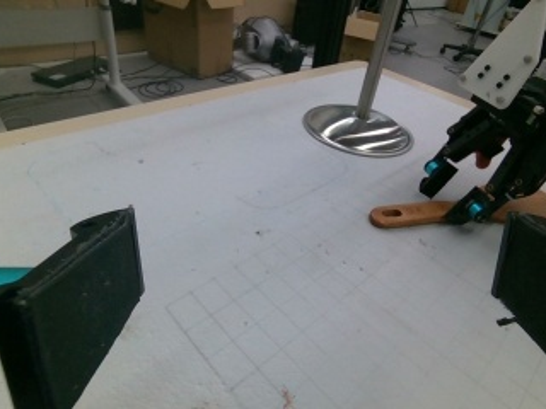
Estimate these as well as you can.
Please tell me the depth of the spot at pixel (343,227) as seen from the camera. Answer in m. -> ~0.33 m
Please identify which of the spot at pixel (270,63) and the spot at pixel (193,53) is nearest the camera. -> The spot at pixel (193,53)
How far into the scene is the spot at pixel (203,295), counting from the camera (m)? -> ~0.26 m
